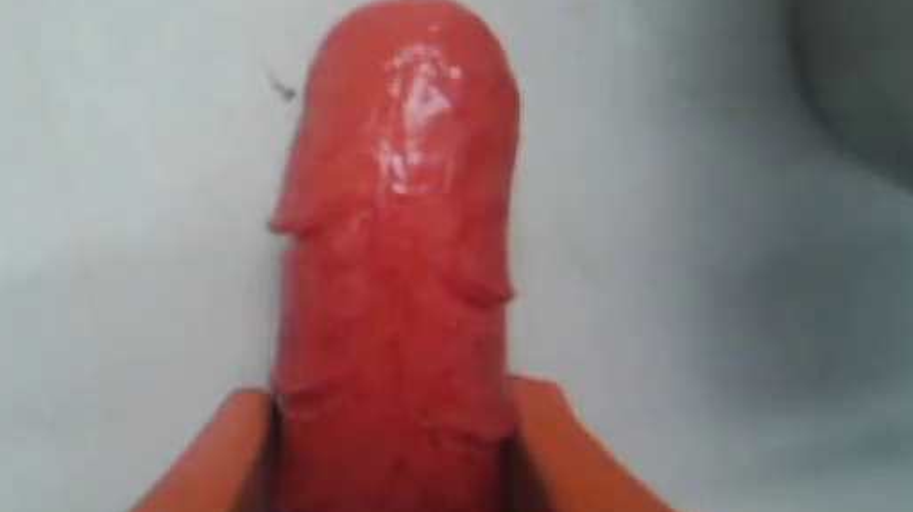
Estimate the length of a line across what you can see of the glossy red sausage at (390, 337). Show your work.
Physical size ~ 2.6 cm
Edges: (279, 336), (503, 340)
Size in the image = sqrt((503 - 279)**2 + (340 - 336)**2) = 224 px
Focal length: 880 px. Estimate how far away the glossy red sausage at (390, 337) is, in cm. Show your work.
Distance = focal length * physical size / size in the image = 880 * 2.6 / 224 = 10.2 cm
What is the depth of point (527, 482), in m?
0.094
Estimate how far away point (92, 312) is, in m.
0.122
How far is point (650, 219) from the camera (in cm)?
12.9
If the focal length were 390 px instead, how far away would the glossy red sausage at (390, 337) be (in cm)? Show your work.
Distance = focal length * physical size / size in the image = 390 * 2.6 / 224 = 4.5 cm
